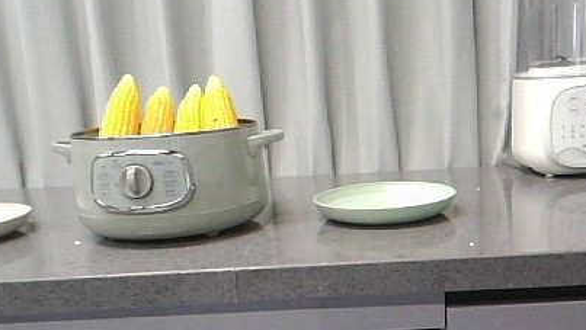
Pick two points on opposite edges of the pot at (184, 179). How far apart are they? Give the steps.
Real size ≈ 23.3 cm
Edge pixels: (74, 187), (266, 174)
Size in pixels = sqrt((266 - 74)^2 + (187 - 174)^2) = 192 px
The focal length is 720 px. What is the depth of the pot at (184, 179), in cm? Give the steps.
Depth = focal length * real size / size in pixels = 720 * 23.3 / 192 = 87.4 cm
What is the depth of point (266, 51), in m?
1.338
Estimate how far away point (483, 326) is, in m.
0.805
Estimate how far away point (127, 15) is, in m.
1.322
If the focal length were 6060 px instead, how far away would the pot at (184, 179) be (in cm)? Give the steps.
Depth = focal length * real size / size in pixels = 6060 * 23.3 / 192 = 735.4 cm
